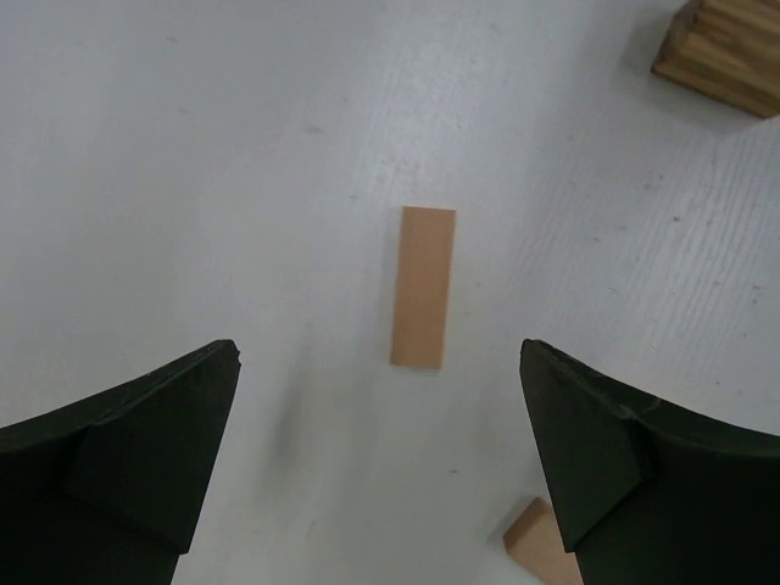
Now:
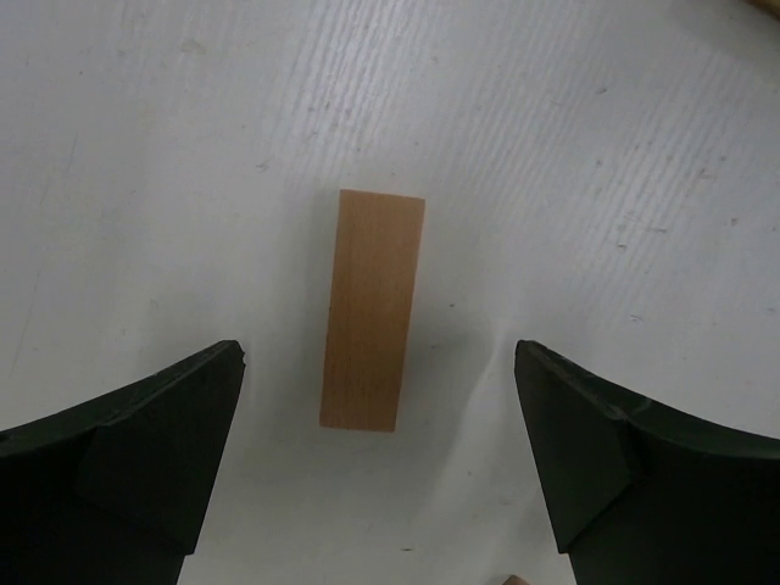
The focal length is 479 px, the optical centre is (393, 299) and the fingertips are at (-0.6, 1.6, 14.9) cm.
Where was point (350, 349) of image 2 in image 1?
[409, 310]
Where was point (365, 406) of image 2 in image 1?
[419, 347]
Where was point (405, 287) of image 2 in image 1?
[444, 267]
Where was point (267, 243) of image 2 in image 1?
[356, 244]
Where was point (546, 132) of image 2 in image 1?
[534, 166]
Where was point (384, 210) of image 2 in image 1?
[429, 217]
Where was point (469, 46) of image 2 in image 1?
[481, 117]
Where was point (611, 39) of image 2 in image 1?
[573, 106]
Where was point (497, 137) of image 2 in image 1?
[503, 171]
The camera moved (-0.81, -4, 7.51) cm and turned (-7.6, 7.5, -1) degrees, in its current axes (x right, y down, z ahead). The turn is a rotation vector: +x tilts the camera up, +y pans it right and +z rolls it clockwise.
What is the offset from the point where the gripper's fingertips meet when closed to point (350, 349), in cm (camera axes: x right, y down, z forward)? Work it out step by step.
Match in image 1: (409, 310)
Lens distortion: small
With the camera's turn undone = (409, 310) rotated by (7.6, -7.5, 1) degrees = (346, 246)
Disparity in y = 246 - 349 = -103 px
Pixels from centre = 246 - 299 = -53 px
Depth = (focal length * move down - pixels from centre * move ahead) / disparity = (479 * (-4) - (-53) * 7.51) / (-103) = (-1916 - (-398.03)) / (-103) = -1517.97 / (-103) = 14.7 cm
Right of the camera = (x - centre x) * depth / focal length = (350 - 393) * 14.7 / 479 = -1.3 cm
Down from the camera = (y - centre y) * depth / focal length = (349 - 299) * 14.7 / 479 = 1.5 cm
Offset = (right, down, depth) - fingertips = (-1.3, 1.5, 14.7) - (-0.6, 1.6, 14.9) = (-0.7, -0.1, -0.2) cm
Between the fingers? yes
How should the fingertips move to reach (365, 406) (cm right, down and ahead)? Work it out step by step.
Match in image 1: (419, 347)
Lens distortion: small
With the camera's turn undone = (419, 347) rotated by (7.6, -7.5, 1) degrees = (356, 283)
Disparity in y = 283 - 406 = -123 px
Pixels from centre = 283 - 299 = -16 px
Depth = (focal length * move down - pixels from centre * move ahead) / disparity = (479 * (-4) - (-16) * 7.51) / (-123) = (-1916 - (-120.16)) / (-123) = -1795.84 / (-123) = 14.6 cm
Right of the camera = (x - centre x) * depth / focal length = (365 - 393) * 14.6 / 479 = -0.9 cm
Down from the camera = (y - centre y) * depth / focal length = (406 - 299) * 14.6 / 479 = 3.3 cm
Offset = (right, down, depth) - fingertips = (-0.9, 3.3, 14.6) - (-0.6, 1.6, 14.9) = (-0.3, 1.7, -0.3) cm
Between the fingers? yes
